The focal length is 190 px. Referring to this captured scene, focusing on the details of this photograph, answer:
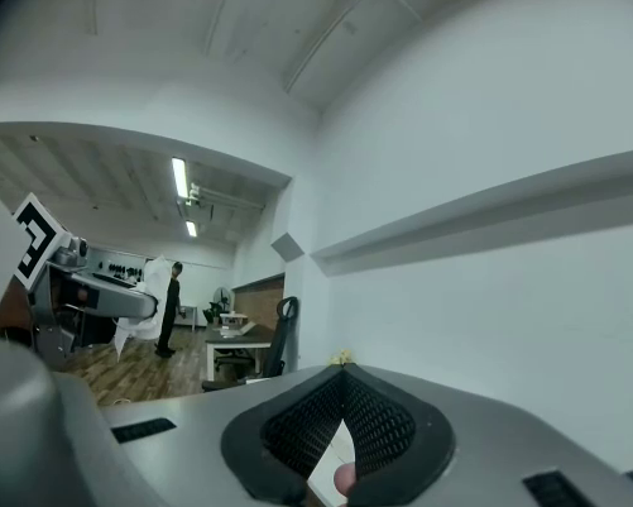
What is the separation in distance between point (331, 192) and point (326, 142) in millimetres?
610

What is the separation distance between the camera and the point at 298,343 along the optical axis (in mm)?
1205

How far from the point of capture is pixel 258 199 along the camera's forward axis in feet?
11.865

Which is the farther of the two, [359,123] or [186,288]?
[186,288]

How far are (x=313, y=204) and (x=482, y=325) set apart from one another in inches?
51.65

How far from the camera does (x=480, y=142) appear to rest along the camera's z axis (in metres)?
0.459

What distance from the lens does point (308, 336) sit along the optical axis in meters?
1.236

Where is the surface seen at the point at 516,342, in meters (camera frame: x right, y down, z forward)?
(0.624, 0.271, 0.371)

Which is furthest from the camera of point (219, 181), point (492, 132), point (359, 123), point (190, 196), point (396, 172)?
point (219, 181)

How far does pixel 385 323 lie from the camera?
0.861 m

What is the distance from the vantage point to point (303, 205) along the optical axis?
144.8cm

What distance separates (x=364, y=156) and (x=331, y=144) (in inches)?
21.44

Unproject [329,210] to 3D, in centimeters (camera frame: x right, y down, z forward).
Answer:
(7.9, -28.3, 124.4)

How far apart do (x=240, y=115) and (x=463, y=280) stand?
1884mm

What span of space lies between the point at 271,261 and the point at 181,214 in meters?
2.967

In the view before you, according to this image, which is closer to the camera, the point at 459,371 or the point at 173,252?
the point at 459,371

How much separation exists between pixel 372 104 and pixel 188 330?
628.6 centimetres

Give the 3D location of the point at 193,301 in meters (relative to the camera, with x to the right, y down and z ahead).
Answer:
(-3.731, 1.369, 5.269)

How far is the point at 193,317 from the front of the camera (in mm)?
5146

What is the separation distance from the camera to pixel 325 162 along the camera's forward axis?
4.788 ft

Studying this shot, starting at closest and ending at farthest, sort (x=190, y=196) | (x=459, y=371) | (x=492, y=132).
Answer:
1. (x=492, y=132)
2. (x=459, y=371)
3. (x=190, y=196)

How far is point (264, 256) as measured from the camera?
8.811ft

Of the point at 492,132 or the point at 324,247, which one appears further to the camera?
the point at 324,247
